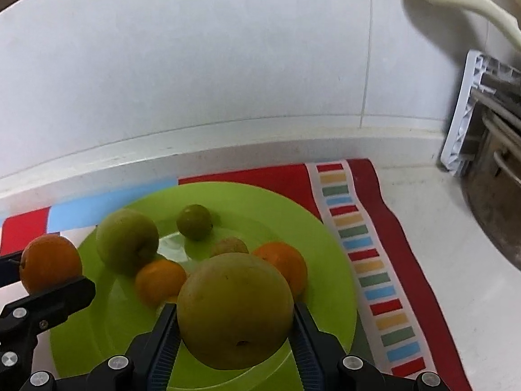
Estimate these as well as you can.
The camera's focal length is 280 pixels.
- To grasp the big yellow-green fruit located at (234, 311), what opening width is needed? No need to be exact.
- Approximately 4 cm.
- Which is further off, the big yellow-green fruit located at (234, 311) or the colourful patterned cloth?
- The colourful patterned cloth.
